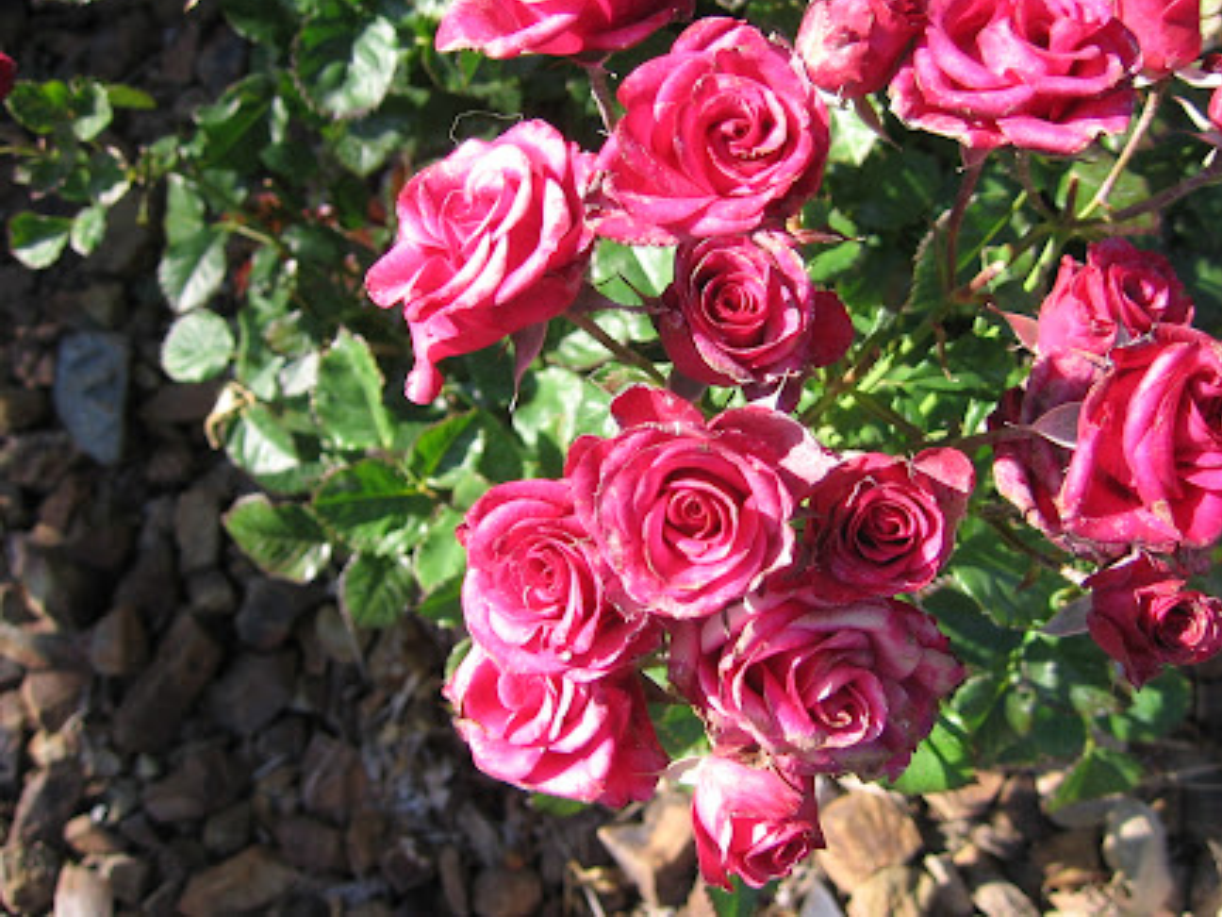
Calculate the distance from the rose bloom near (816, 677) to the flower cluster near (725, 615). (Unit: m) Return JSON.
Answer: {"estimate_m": 0.024}
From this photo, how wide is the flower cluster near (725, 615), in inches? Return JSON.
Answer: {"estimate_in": 3.7}
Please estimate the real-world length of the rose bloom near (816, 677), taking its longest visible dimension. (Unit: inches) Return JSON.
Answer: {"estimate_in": 2.1}
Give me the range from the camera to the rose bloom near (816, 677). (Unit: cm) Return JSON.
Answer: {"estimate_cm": 34.8}
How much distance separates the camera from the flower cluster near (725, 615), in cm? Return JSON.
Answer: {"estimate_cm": 36.2}
